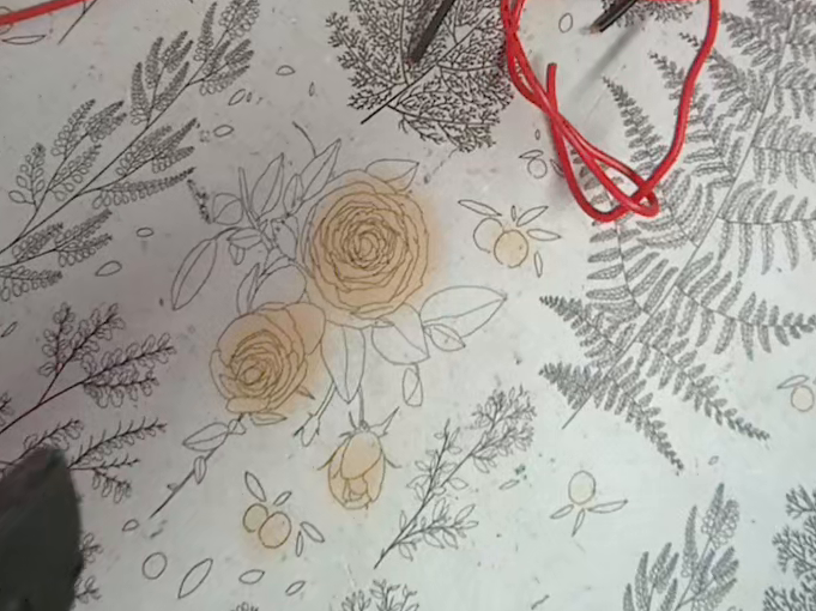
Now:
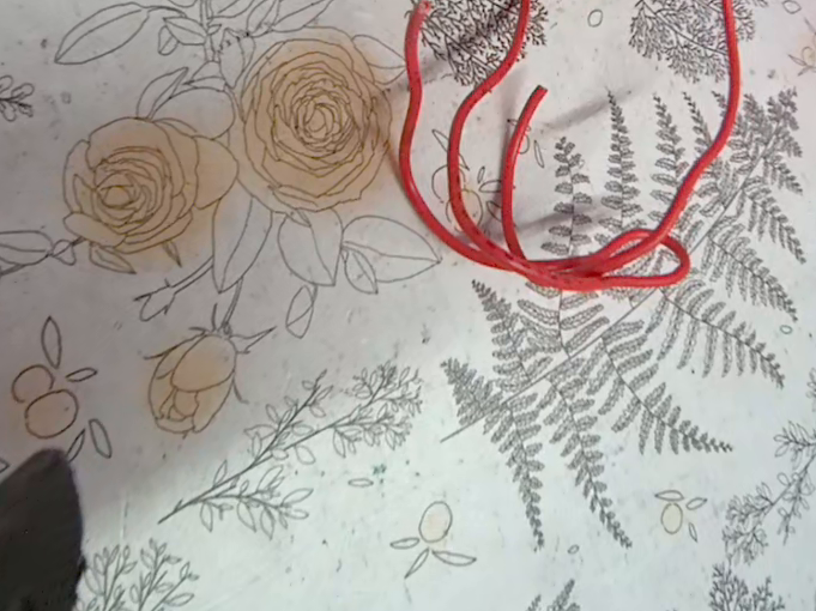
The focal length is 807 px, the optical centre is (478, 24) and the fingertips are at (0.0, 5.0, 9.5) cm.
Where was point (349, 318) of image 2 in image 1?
[450, 374]
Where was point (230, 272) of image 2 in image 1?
[350, 385]
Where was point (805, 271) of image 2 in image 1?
out of view
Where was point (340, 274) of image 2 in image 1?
[431, 347]
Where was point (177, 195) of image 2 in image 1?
[291, 353]
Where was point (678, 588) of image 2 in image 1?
out of view
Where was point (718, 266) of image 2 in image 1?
[773, 167]
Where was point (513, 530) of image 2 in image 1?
[652, 467]
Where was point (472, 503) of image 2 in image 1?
[608, 462]
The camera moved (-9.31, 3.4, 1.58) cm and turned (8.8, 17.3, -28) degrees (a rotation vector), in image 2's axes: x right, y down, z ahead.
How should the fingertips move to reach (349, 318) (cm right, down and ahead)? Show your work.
Match in image 1: (450, 374)
Lens distortion: small
Corrected for the turn = (450, 374) rotated by (-8.8, -17.3, 28) degrees = (-40, 441)
Disparity in x = -40 - 349 = -389 px
Pixels from centre = -40 - 478 = -518 px
Depth = (focal length * move right - pixels from centre * move ahead) / disparity = (807 * (-9.31) - (-518) * 1.58) / (-389) = (-7513.17 - (-818.44)) / (-389) = -6694.73 / (-389) = 17.2 cm
Right of the camera ≈ -2.7 cm
Down from the camera ≈ 5.8 cm
Offset = (right, down, depth) - fingertips = (-2.7, 5.8, 17.2) - (0.0, 5.0, 9.5) = (-2.7, 0.8, 7.7) cm
Is that point where the fingertips would close? no
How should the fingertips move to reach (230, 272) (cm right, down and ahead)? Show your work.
Match in image 1: (350, 385)
Lens distortion: small
Corrected for the turn = (350, 385) rotated by (-8.8, -17.3, 28) degrees = (-171, 410)
Disparity in x = -171 - 230 = -401 px
Pixels from centre = -171 - 478 = -649 px
Depth = (focal length * move right - pixels from centre * move ahead) / disparity = (807 * (-9.31) - (-649) * 1.58) / (-401) = (-7513.17 - (-1025.42)) / (-401) = -6487.75 / (-401) = 16.2 cm
Right of the camera ≈ -5.0 cm
Down from the camera ≈ 4.6 cm
Offset = (right, down, depth) - fingertips = (-5.0, 4.6, 16.2) - (0.0, 5.0, 9.5) = (-5.0, -0.4, 6.7) cm
Is that point where the fingertips would close? no
